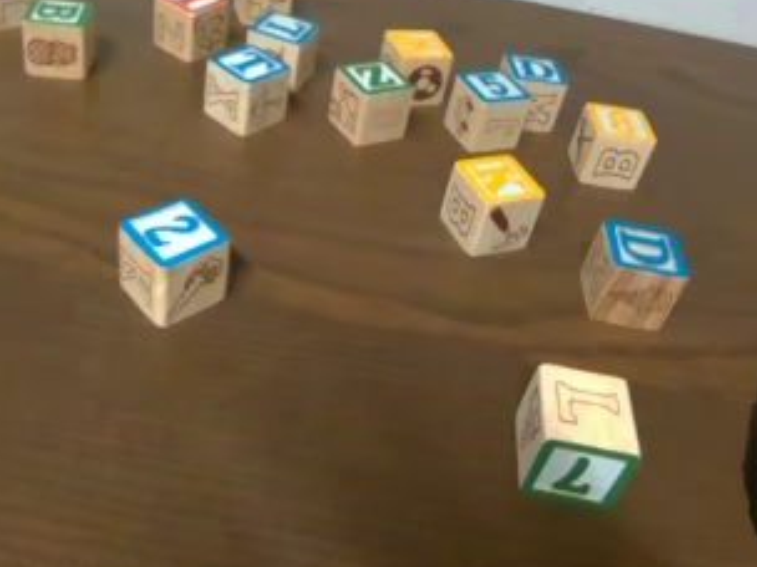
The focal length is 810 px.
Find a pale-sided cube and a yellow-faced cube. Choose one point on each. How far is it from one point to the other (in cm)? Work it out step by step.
Pale-sided cube: at (170, 237), depth ≈ 28.6 cm
Yellow-faced cube: at (496, 195), depth ≈ 33.6 cm
Gap in the image plane ≈ 12.6 cm
Depth gap = 33.6 − 28.6 = 5.0 cm
Total distance = √(gap in the image plane² + depth gap²) = √(12.6² + 5.0²) = 13.6 cm
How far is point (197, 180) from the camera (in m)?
0.363
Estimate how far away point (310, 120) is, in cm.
41.6
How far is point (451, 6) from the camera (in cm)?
55.3
